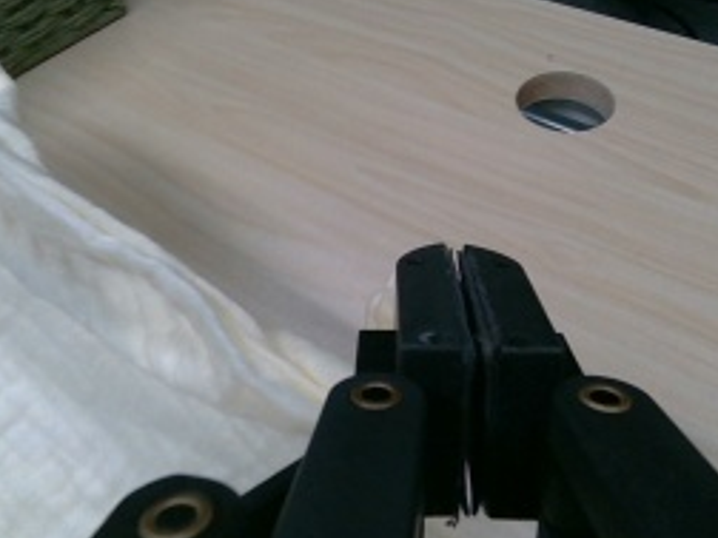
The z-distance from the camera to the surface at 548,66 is thirty-three centimetres.
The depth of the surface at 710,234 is twenty-five centimetres.
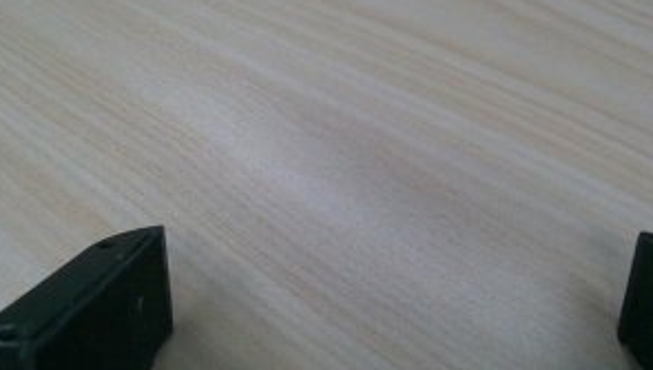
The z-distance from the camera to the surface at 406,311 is ten centimetres.
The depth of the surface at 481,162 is twelve centimetres.
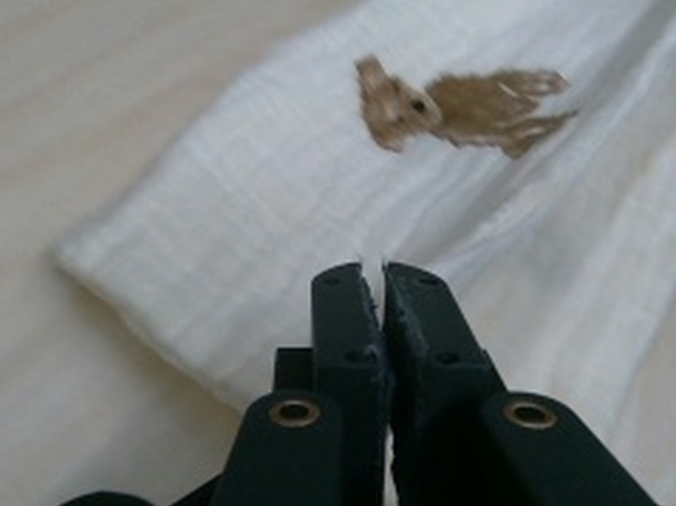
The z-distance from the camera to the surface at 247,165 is twenty centimetres.
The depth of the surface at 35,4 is twenty-two centimetres.
